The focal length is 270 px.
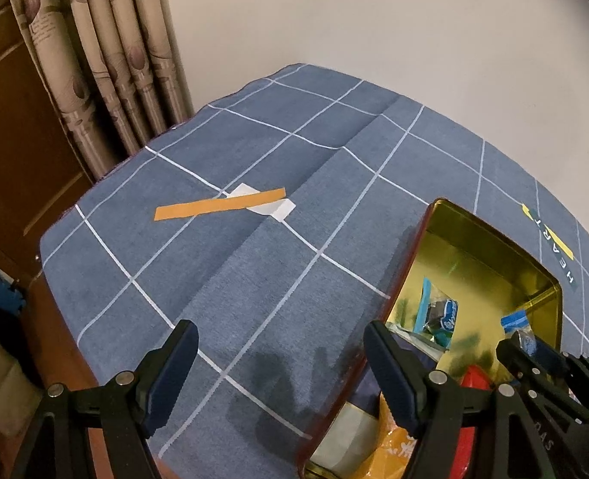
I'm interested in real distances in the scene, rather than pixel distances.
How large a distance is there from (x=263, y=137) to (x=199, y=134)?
0.299 ft

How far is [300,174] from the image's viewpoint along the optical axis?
0.927ft

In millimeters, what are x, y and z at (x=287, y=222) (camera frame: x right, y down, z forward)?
(-6, -15, 232)

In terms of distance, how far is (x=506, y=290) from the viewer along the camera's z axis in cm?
20.8

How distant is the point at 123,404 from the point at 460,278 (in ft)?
0.87

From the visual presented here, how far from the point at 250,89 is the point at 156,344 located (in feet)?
1.35

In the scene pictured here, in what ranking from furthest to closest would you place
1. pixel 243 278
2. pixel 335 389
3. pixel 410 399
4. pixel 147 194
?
pixel 147 194
pixel 243 278
pixel 335 389
pixel 410 399

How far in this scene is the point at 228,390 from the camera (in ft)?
0.52

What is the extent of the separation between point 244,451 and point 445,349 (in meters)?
0.17

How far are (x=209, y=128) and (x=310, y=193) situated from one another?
0.629 feet

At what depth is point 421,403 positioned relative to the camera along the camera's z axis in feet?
0.20

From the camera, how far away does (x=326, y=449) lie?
12.8 cm

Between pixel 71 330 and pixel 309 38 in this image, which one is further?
pixel 309 38

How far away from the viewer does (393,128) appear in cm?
34.3

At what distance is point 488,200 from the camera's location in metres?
0.28

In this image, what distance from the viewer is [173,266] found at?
0.715 feet

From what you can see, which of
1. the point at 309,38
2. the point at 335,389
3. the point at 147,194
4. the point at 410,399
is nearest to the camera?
the point at 410,399

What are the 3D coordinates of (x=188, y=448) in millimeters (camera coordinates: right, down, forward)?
(-74, 148, 133)

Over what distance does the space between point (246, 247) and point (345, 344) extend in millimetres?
109

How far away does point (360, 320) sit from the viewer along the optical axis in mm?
197

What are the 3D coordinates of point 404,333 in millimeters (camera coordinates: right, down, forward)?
(81, 67, 172)

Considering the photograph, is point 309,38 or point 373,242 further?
point 309,38

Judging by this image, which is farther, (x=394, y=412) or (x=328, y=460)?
(x=328, y=460)
